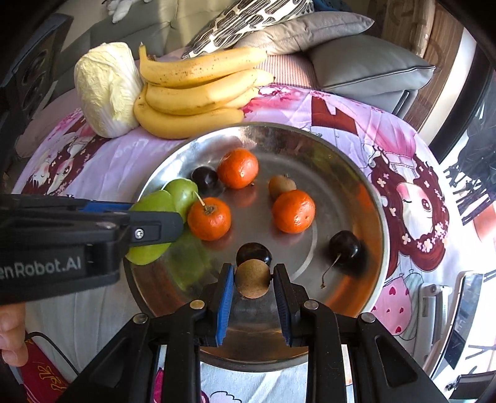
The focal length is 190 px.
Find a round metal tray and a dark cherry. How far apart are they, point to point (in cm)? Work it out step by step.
Round metal tray: pixel (340, 161), depth ≈ 17.4 cm
Dark cherry: pixel (254, 252), depth ≈ 14.0 cm
Offset across the image ≈ 12.2 cm
Depth offset = 17.4 − 14.0 = 3.4 cm
Straight-line distance = √(offset across the image² + depth offset²) = √(12.2² + 3.4²) = 12.7 cm
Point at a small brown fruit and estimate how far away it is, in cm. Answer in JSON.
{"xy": [252, 279], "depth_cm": 10.9}
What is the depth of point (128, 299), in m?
0.13
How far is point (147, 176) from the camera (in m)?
0.16
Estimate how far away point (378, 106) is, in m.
0.32
